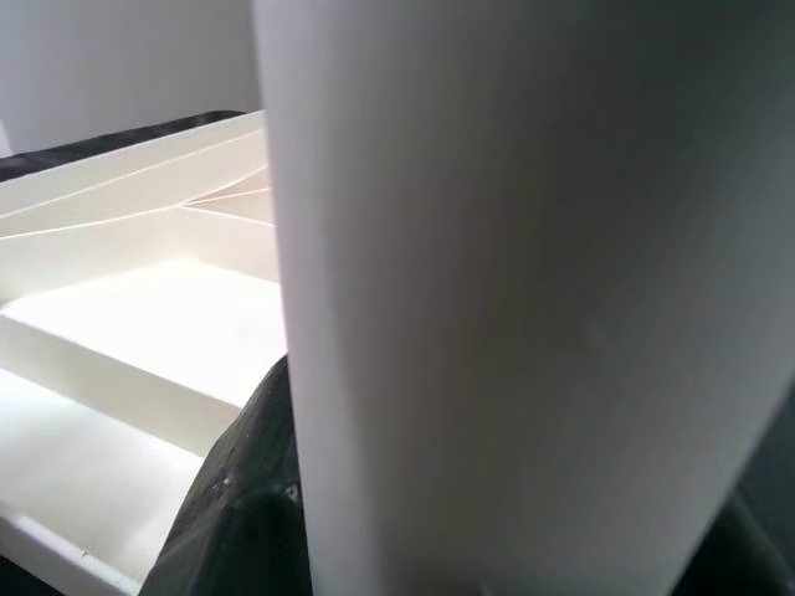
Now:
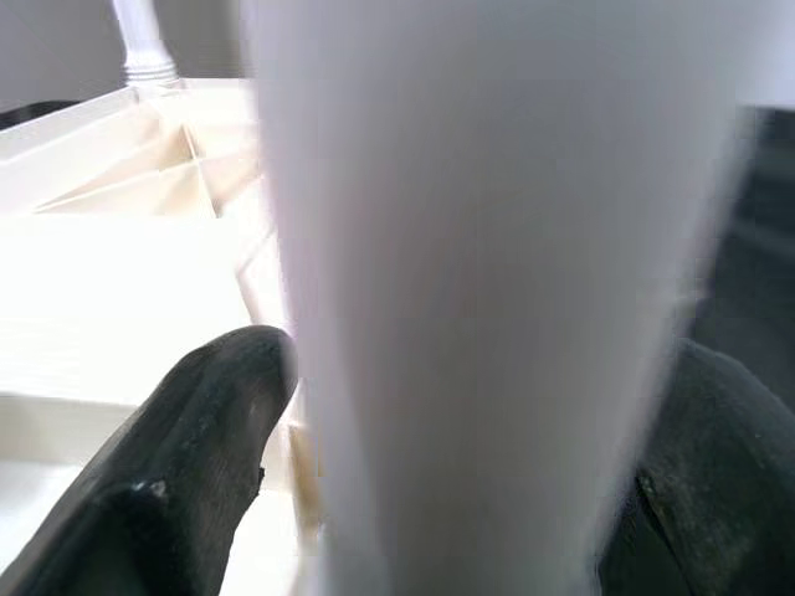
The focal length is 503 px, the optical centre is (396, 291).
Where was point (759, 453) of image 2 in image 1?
out of view
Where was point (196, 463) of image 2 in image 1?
on the gripper
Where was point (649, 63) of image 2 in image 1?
out of view
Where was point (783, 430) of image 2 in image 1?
out of view
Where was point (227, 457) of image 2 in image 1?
on the gripper
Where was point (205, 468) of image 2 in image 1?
on the gripper
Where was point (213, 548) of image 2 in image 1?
on the gripper
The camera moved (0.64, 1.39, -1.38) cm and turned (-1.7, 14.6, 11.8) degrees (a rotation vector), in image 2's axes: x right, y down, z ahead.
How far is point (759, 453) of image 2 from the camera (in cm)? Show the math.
In image 1: out of view, so can't triangulate
Depth by eye: about 5.9 cm
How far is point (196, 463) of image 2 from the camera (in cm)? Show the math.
In image 1: it moves with the camera, so can't triangulate
Depth by eye: about 6.2 cm
